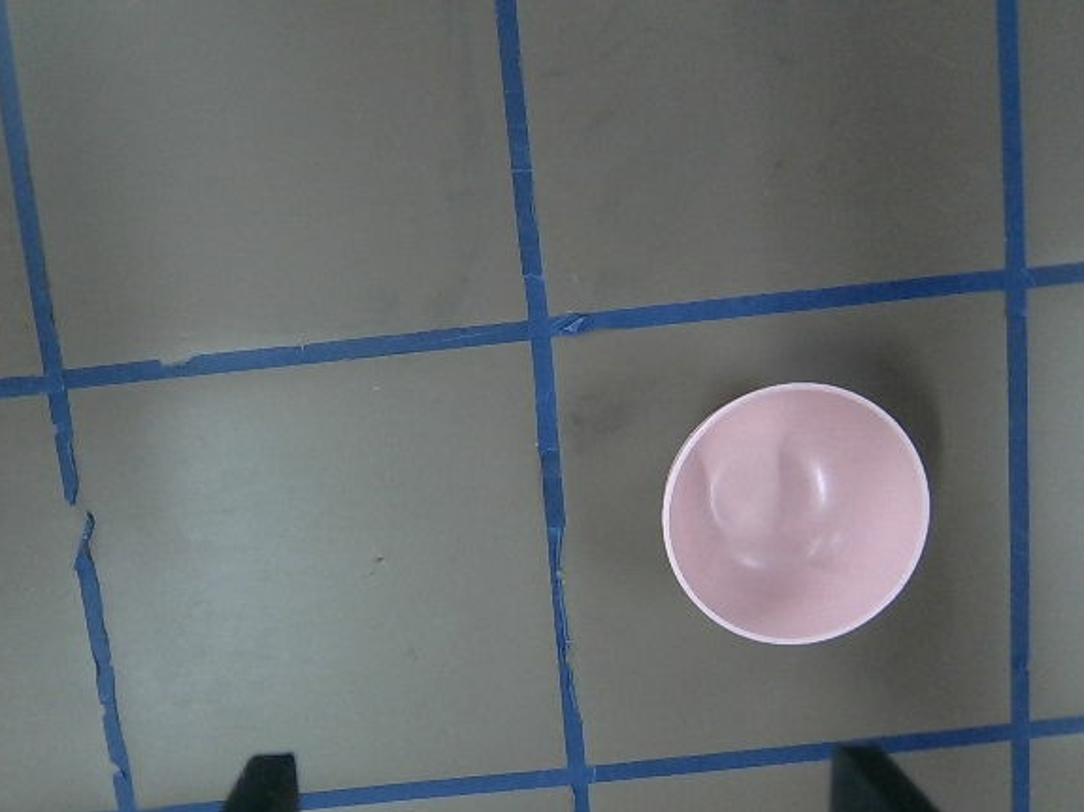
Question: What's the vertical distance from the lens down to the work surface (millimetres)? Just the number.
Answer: 439

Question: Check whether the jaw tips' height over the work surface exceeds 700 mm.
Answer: no

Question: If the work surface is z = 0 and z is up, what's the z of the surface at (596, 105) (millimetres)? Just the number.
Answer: 0

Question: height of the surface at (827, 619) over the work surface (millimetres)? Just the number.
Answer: 48

